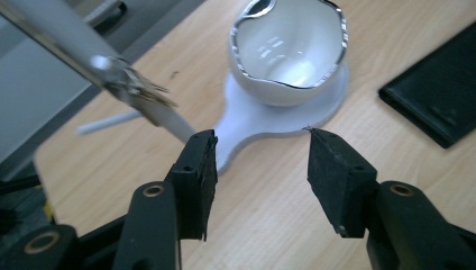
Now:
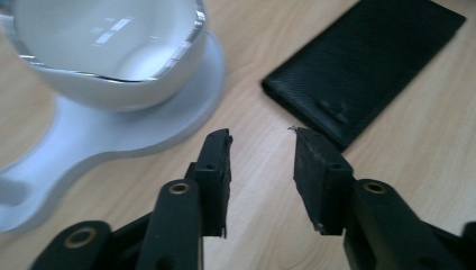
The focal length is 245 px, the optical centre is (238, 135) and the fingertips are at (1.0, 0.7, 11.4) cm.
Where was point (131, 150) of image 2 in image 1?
[282, 132]
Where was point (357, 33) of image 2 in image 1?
[471, 51]
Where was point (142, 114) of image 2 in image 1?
[287, 108]
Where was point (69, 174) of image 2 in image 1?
[239, 145]
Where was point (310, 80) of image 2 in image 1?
[423, 90]
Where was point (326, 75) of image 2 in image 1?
[438, 86]
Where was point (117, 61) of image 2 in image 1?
[269, 68]
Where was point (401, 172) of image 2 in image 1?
out of view
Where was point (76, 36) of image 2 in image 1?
[250, 53]
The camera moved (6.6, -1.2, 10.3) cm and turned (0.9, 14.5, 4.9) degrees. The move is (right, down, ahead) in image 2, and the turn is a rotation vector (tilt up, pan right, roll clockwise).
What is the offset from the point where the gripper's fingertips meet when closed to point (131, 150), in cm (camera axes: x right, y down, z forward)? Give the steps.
Same point in image 1: (282, 132)
Lens distortion: small
Without the rotation = (282, 132) rotated by (-0.9, -14.5, -4.9) degrees = (219, 135)
Disparity in x = 219 - 131 = 88 px
Pixels from centre = 219 - 238 = -19 px
Depth = (focal length × move right - pixels from centre × move ahead) / disparity = (245 × 6.6 - (-19) × 10.3) / 88 = (1617 - (-195.7)) / 88 = 1812.7 / 88 = 20.6 cm
Right of the camera = (x - centre x) × depth / focal length = (131 - 238) × 20.6 / 245 = -9.0 cm
Down from the camera = (y - centre y) × depth / focal length = (150 - 135) × 20.6 / 245 = 1.3 cm
Offset = (right, down, depth) - fingertips = (-9.0, 1.3, 20.6) - (1.0, 0.7, 11.4) = (-10.0, 0.6, 9.2) cm
Between the fingers? no
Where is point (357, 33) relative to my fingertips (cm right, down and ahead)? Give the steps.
Same point in image 1: (471, 51)
Lens distortion: small
Without the rotation = (471, 51) rotated by (-0.9, -14.5, -4.9) degrees = (367, 55)
Disparity in y = 55 - 33 = 22 px
Pixels from centre = 55 - 135 = -80 px
Depth = (focal length × move down - pixels from centre × move ahead) / disparity = (245 × (-1.2) - (-80) × 10.3) / 22 = (-294 - (-824)) / 22 = 530 / 22 = 24.1 cm
Right of the camera ≈ 11.9 cm
Down from the camera ≈ -10.1 cm
Offset = (right, down, depth) - fingertips = (11.9, -10.1, 24.1) - (1.0, 0.7, 11.4) = (10.9, -10.8, 12.7) cm
Between the fingers? no
